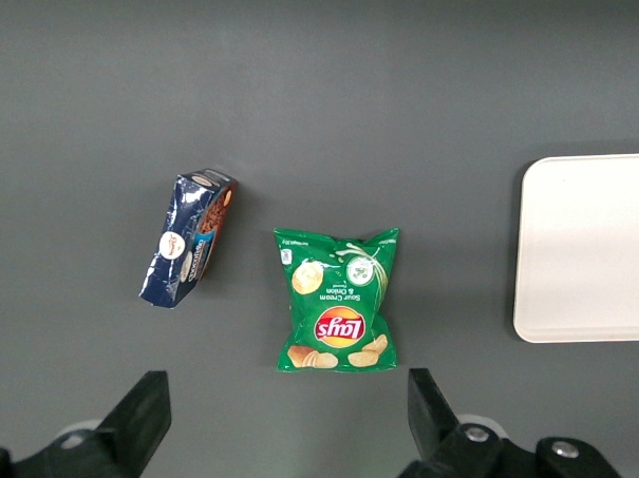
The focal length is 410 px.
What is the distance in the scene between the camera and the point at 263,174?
0.54 m

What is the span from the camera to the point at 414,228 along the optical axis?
0.56 m

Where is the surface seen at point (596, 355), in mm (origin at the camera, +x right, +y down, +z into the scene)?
(406, 170, 601)

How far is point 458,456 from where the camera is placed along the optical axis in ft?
0.29

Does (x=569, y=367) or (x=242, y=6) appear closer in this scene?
(x=242, y=6)

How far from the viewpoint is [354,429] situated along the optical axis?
2.050 feet

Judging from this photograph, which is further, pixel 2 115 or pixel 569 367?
pixel 569 367

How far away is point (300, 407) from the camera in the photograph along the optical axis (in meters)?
0.62

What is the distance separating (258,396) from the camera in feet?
2.01

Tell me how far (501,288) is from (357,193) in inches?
9.61

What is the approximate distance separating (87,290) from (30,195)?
148 mm

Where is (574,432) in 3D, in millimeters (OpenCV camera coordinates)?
(396, 301, 637)

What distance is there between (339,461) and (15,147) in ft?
2.12

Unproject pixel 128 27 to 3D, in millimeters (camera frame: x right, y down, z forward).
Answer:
(-237, -262, 503)

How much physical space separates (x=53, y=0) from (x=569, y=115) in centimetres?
66.2

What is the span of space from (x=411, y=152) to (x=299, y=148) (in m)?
0.15

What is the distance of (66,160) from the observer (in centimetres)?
53.5

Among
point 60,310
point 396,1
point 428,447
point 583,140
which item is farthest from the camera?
point 60,310

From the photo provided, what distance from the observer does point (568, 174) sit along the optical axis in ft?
1.77

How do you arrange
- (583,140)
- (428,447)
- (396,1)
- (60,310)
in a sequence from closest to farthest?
(428,447), (396,1), (583,140), (60,310)

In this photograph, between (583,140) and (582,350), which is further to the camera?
(582,350)

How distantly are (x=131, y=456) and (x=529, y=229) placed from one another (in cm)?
55.7

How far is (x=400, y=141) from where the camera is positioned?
0.53m
